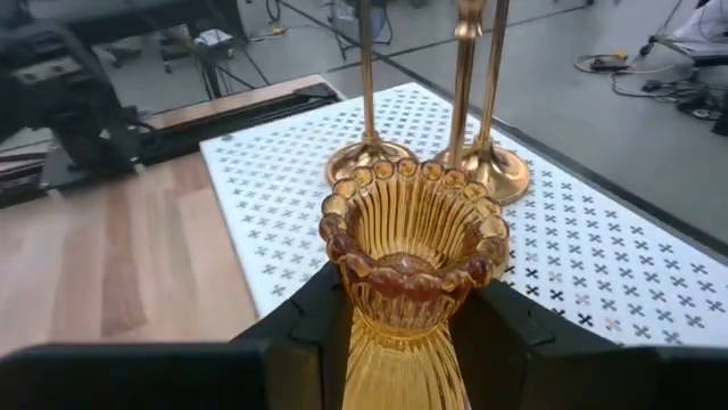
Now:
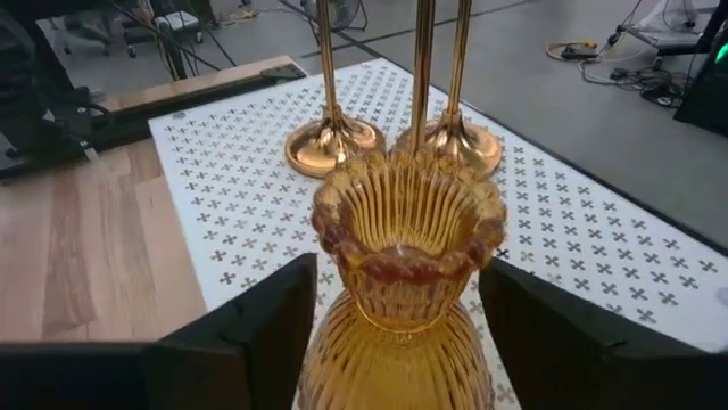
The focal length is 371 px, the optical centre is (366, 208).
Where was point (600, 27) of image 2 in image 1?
[632, 38]
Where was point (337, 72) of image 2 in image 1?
[373, 97]
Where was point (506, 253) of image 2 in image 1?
[535, 273]
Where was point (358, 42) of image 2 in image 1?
[384, 56]
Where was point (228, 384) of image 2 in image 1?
on the gripper
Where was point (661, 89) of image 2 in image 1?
[698, 101]
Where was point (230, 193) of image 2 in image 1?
[277, 211]
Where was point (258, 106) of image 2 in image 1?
[299, 129]
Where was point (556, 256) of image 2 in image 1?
[584, 278]
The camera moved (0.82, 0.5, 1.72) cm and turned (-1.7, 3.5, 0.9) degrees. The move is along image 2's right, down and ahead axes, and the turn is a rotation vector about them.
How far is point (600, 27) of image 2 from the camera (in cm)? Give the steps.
In image 1: (632, 38)
Lens distortion: small
Without the rotation = (632, 38) rotated by (1.7, -3.5, -0.9) degrees = (600, 28)
Shift in y = 28 − 27 = 1 px, too small to triangulate
Depth by eye ≈ 290.3 cm
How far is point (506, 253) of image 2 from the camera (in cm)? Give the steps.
In image 1: (535, 273)
Lens distortion: small
Without the rotation = (535, 273) rotated by (1.7, -3.5, -0.9) degrees = (509, 258)
Shift in y = 258 − 253 = 5 px, too small to triangulate
Depth by eye ≈ 17.0 cm
